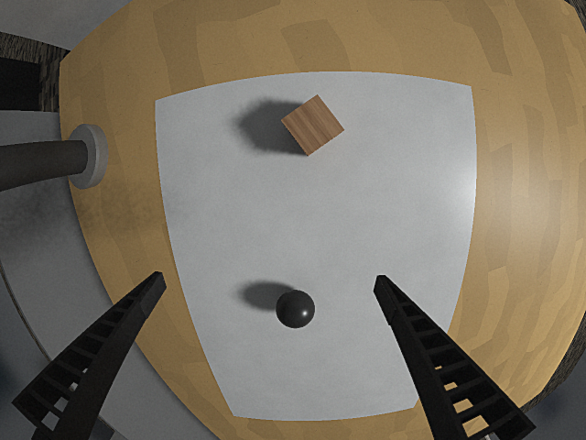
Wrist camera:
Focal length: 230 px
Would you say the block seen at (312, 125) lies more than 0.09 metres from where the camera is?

yep

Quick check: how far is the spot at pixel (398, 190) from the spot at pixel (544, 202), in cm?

27.7 centimetres

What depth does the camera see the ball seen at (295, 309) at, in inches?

8.7 inches

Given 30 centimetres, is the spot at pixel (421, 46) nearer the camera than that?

yep

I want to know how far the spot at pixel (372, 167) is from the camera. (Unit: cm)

22.0 centimetres

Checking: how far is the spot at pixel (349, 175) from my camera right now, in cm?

22.4 centimetres

